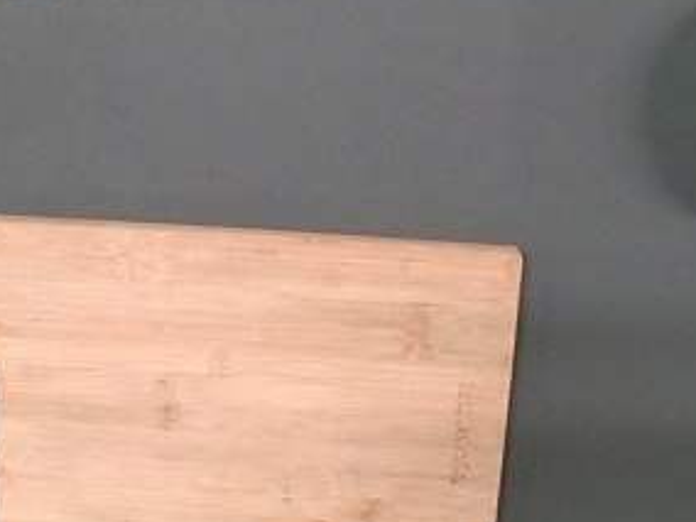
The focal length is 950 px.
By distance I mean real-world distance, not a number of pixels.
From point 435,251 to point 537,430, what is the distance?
13.6 cm

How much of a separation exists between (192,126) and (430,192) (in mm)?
147

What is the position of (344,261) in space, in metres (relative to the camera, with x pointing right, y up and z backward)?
(-0.002, 0.000, -0.573)

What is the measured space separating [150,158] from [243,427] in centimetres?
17.7

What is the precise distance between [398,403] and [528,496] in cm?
10.8

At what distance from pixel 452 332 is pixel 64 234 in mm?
243

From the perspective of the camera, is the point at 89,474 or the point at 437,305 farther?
the point at 89,474

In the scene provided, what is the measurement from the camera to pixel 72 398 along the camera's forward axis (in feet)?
1.976

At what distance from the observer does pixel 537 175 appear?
22.26 inches

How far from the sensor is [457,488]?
0.602 m

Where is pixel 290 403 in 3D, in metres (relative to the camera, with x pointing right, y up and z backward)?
(-0.036, -0.089, -0.594)

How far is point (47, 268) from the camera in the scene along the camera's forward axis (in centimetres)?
58.4

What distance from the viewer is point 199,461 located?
0.607m

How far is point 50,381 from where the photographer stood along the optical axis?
0.601 metres

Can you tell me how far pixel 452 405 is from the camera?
58.9 centimetres

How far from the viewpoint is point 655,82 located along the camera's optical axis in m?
0.551

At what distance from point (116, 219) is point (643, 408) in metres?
0.348

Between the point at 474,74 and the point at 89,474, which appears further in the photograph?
the point at 89,474

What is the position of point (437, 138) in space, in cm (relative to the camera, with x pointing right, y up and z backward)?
(5.3, 7.2, -56.4)

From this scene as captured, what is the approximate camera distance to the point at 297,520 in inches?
24.15
